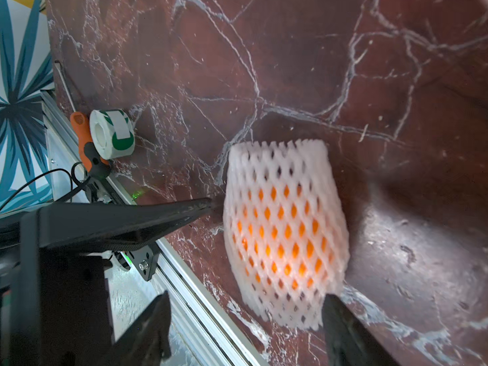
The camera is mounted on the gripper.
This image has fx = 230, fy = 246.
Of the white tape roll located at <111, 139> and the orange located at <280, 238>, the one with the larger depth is the white tape roll.
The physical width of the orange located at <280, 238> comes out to 69 millimeters.
